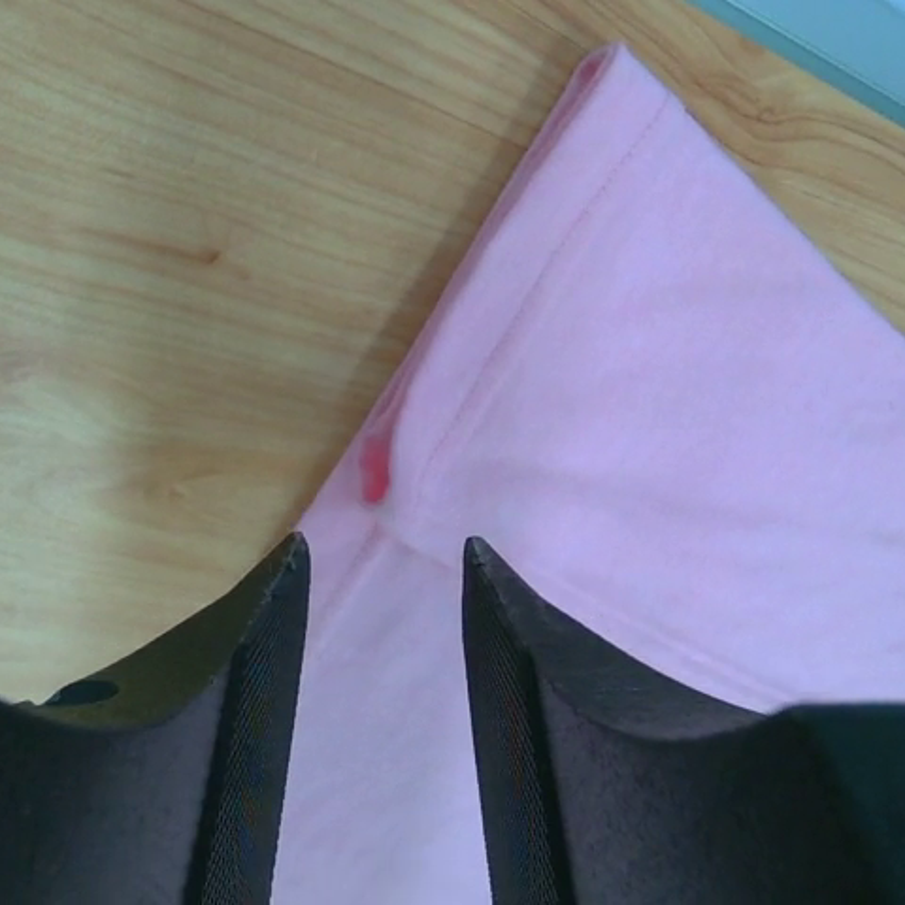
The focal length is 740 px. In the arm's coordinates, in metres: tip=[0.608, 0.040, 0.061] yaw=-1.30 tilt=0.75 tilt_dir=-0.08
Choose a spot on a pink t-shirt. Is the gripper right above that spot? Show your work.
Pink t-shirt: pixel (647, 396)
Going straight down, the gripper lands at: (345, 519)
Gap right in the picture: about 0.083 m
Gap up in the picture: about 0.028 m
Picture right, in the arm's axes = (cos(yaw), sin(yaw)) = (cos(-1.30), sin(-1.30)) = (0.267, -0.964)
Picture up, in the arm's axes = (-sin(yaw), cos(yaw)) = (0.964, 0.267)
Move = gap right * picture right + gap up * picture up = 0.083 * (0.267, -0.964) + 0.028 * (0.964, 0.267) = (0.049, -0.073) m
Target = tip + move = (0.608, 0.040) + (0.049, -0.073) = (0.657, -0.033) m
Length of the move = sqrt(0.049^2 + (-0.073)^2) = 0.088 m
Lined up (within 0.02 m)? 0.088 >= 0.02, so no
